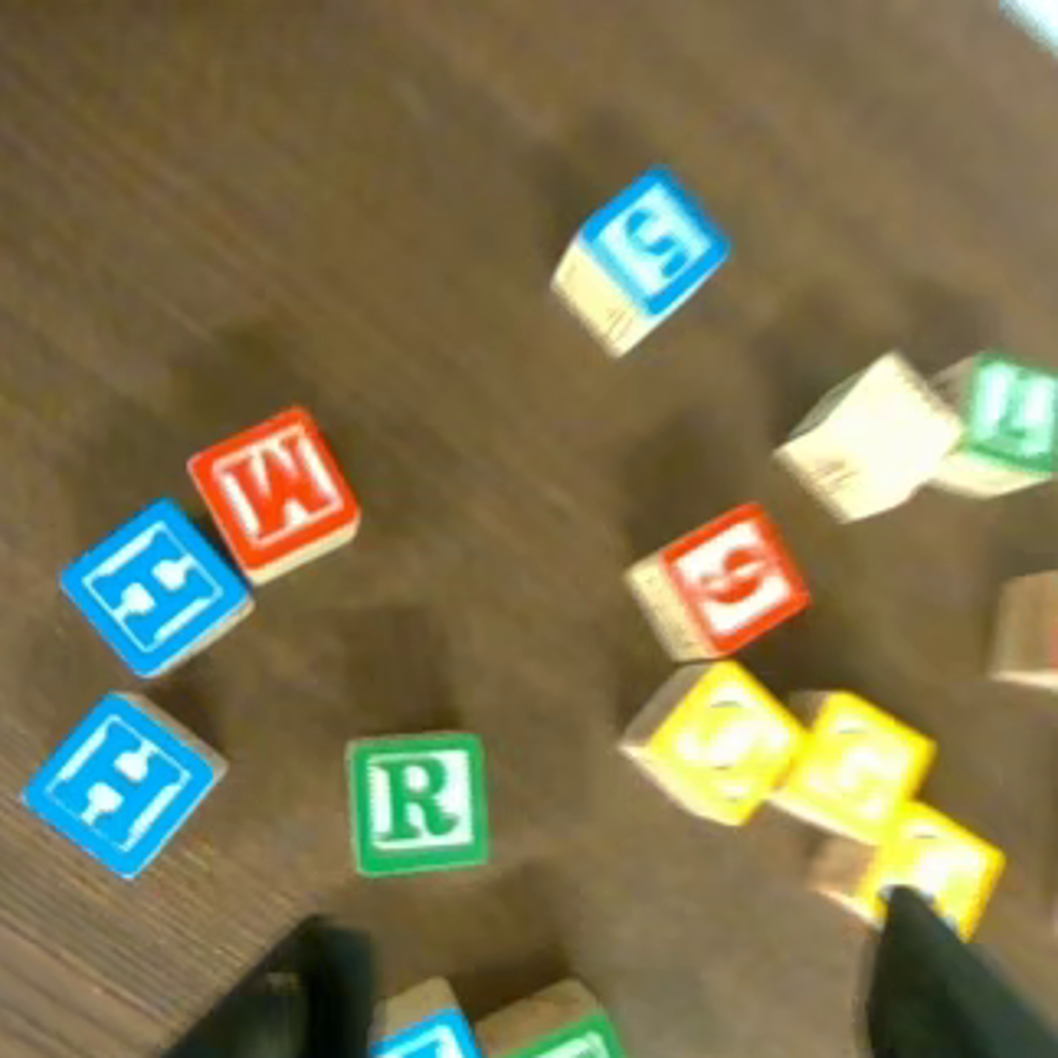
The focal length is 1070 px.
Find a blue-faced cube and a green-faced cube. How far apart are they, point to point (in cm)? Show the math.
Blue-faced cube: pixel (162, 594), depth ≈ 23.9 cm
Green-faced cube: pixel (417, 774), depth ≈ 24.8 cm
Gap in the image plane ≈ 7.0 cm
Depth gap = 24.8 - 23.9 = 0.9 cm
Distance = sqrt(gap in the image plane^2 + depth gap^2) = sqrt(7.0^2 + 0.9^2) = 7.1 cm
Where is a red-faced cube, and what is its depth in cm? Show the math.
Position in the image: (270, 479)
Edges: (244, 433), (310, 557)
Span in the image = sqrt((310 - 244)^2 + (557 - 433)^2) = 140 px
Real span ≈ 3.3 cm
Distance = focal length * real span / span in the image = 1070 * 3.3 / 140 = 25.2 cm
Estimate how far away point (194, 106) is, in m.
0.283
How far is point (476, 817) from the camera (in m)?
0.250
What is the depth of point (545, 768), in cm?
28.6
